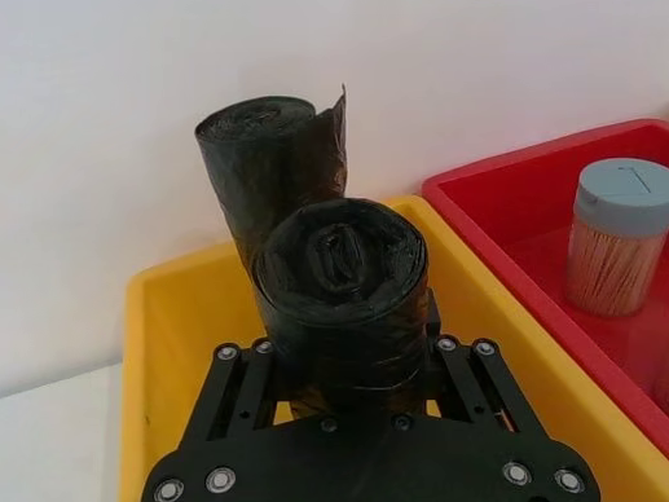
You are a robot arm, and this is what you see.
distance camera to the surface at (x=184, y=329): 296mm.
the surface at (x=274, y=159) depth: 193mm.
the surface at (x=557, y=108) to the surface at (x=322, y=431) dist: 316mm.
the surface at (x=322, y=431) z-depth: 117mm.
